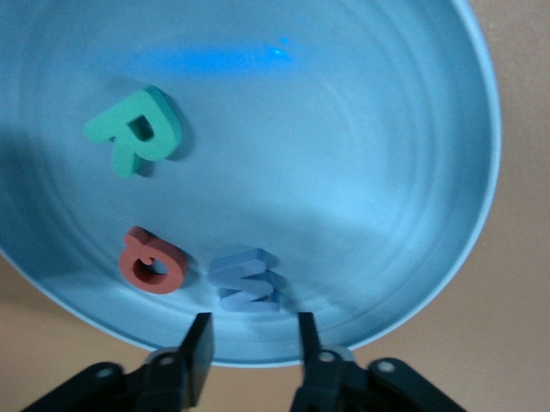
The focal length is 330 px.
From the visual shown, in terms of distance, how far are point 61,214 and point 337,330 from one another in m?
0.141

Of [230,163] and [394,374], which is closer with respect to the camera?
[394,374]

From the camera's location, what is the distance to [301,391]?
9.1 cm

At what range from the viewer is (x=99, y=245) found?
6.36 inches

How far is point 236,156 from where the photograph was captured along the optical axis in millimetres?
133

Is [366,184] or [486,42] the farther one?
[366,184]

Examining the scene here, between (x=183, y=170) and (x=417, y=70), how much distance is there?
0.094m

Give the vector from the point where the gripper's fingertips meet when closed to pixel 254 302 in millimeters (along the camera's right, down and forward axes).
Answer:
(0, -12, 2)

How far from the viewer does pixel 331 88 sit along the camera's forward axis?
4.58 inches

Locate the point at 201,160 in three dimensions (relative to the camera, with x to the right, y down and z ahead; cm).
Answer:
(-3.1, -1.9, 13.5)

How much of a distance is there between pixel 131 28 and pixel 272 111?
0.179 ft

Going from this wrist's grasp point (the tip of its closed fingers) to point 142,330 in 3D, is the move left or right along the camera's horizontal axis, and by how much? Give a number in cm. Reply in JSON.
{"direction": "left", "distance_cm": 6.0}

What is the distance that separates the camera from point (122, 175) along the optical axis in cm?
13.4

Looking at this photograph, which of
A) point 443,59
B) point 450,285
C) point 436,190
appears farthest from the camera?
point 450,285

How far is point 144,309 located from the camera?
0.174 m

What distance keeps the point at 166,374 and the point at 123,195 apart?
79mm

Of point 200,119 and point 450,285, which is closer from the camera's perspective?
point 200,119

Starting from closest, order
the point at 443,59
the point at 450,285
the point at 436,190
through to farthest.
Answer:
1. the point at 443,59
2. the point at 436,190
3. the point at 450,285

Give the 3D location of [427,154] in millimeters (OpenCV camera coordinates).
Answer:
(55, -19, 120)

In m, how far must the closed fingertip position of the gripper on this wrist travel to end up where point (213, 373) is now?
0.083

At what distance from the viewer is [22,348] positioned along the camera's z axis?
22.3cm

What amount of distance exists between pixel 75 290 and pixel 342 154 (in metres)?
0.142

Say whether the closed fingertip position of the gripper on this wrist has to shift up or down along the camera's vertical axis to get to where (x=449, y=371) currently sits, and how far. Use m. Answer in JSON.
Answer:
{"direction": "down", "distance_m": 0.039}

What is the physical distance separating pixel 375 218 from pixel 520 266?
0.075 metres

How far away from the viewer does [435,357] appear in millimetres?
191

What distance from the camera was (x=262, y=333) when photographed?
17.3 centimetres

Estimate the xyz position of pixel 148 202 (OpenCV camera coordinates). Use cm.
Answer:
(-5.7, -0.2, 14.8)
